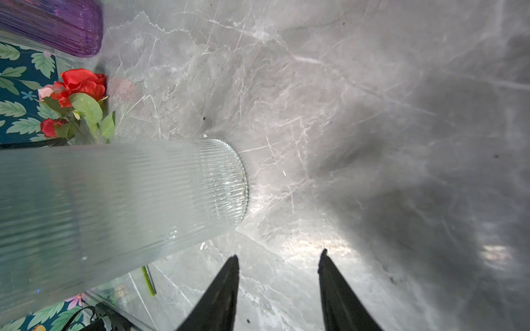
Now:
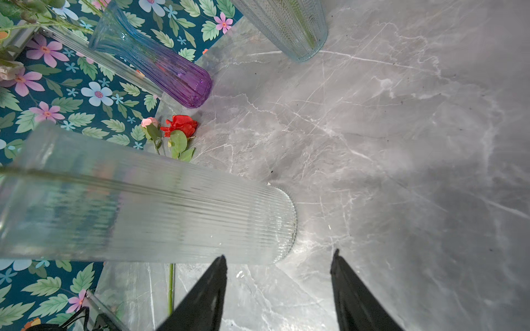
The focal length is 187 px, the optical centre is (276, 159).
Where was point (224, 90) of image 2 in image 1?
[117, 14]
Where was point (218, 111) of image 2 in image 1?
[121, 50]
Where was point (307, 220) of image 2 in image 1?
[257, 171]
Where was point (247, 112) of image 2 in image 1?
[153, 40]
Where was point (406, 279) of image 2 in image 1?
[383, 217]
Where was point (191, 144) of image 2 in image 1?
[109, 108]
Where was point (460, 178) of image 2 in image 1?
[455, 56]
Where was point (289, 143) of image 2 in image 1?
[215, 70]
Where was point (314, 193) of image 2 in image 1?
[259, 133]
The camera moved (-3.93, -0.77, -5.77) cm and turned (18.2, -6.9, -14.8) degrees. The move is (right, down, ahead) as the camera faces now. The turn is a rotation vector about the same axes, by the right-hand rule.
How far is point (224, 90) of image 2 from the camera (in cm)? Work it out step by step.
Same point in image 1: (117, 14)
Lens distortion: small, but non-square pixels can throw off triangulation
Depth by eye ≈ 44.2 cm
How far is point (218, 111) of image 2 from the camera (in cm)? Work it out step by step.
Same point in image 1: (121, 50)
Lens distortion: small, but non-square pixels can throw off triangulation
Depth by eye ≈ 42.4 cm
